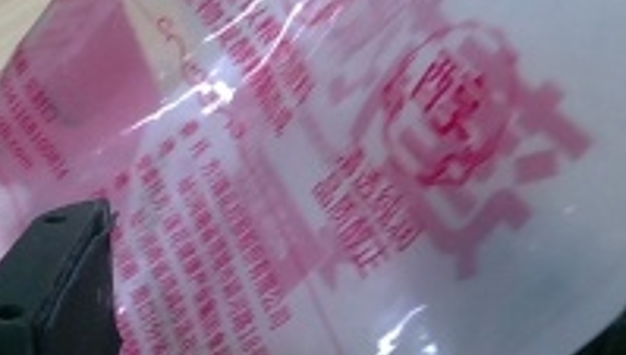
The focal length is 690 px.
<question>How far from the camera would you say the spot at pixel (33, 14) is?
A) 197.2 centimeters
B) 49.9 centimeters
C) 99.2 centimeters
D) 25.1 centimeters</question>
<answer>D</answer>
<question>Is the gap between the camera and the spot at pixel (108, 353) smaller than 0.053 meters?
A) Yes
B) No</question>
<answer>B</answer>
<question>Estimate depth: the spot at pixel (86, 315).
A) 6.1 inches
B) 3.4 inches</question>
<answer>B</answer>
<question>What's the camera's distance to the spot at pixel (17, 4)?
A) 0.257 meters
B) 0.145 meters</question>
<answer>A</answer>
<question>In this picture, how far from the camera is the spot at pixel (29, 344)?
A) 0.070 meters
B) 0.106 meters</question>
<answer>A</answer>
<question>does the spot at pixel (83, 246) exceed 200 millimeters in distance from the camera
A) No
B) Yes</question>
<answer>A</answer>
